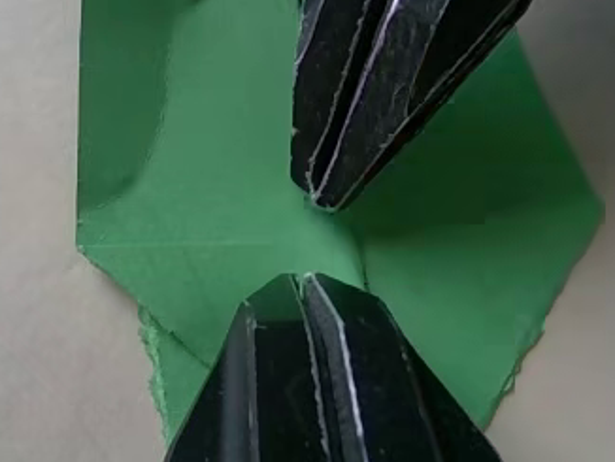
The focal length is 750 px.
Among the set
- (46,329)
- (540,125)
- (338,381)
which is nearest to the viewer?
(338,381)

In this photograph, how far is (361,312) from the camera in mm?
79

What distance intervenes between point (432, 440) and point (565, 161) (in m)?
0.068

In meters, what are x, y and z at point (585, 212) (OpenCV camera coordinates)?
(0.042, -0.003, 0.115)

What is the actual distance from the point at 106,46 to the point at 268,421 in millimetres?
79

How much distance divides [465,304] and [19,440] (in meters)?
0.064

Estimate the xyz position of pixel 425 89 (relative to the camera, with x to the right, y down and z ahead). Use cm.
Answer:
(1.5, -1.8, 9.6)

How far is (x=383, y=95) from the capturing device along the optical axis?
0.098 meters

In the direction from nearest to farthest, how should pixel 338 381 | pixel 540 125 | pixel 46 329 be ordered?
pixel 338 381, pixel 46 329, pixel 540 125

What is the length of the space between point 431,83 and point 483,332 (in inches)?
1.41

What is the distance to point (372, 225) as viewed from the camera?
0.366 ft

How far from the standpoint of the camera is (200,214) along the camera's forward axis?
0.109 meters

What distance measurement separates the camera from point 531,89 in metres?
0.123

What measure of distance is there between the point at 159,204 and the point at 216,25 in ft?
0.117

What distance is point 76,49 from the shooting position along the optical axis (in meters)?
0.119

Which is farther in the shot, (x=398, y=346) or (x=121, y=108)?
(x=121, y=108)

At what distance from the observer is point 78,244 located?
4.05 inches

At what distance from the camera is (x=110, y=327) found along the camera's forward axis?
99mm

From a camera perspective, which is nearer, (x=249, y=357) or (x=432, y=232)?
(x=249, y=357)

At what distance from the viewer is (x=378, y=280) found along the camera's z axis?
108mm

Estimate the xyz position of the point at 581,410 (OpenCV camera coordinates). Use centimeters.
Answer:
(3.6, 2.4, 10.1)

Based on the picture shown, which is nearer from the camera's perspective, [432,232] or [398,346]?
[398,346]

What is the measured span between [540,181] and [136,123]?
6.3 cm
